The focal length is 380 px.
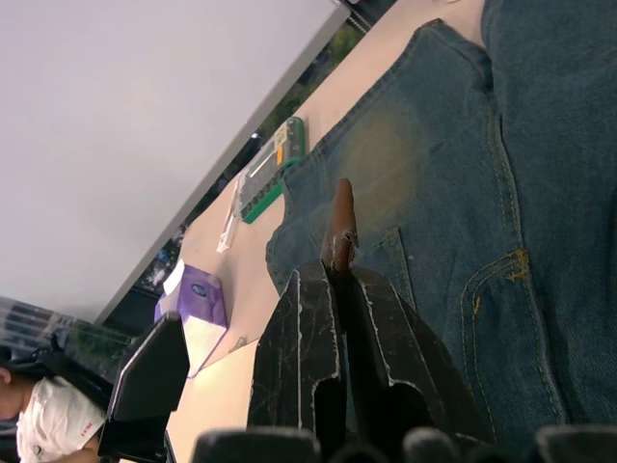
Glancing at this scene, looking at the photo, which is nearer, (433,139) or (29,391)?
(433,139)

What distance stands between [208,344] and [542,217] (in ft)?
1.35

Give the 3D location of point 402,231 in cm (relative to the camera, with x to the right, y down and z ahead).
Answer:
(7.2, -0.1, 29.8)

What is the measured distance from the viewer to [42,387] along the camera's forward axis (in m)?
1.04

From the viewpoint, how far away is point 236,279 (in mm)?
541

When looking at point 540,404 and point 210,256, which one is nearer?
point 540,404

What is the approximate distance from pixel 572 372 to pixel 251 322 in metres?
0.34

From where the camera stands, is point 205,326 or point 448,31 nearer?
point 448,31

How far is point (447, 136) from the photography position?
11.43 inches

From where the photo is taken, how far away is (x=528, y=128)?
0.23 meters

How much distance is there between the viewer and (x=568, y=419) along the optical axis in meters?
0.17

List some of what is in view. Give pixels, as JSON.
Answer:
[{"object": "braided belt", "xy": [339, 223]}]

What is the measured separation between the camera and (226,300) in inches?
21.25

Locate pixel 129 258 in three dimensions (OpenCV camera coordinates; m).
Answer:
(-0.509, 0.072, 1.060)

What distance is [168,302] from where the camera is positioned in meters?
0.51

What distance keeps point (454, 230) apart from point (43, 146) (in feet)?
2.90

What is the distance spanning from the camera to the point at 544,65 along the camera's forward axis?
0.776 feet

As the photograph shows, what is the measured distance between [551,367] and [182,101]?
702 millimetres
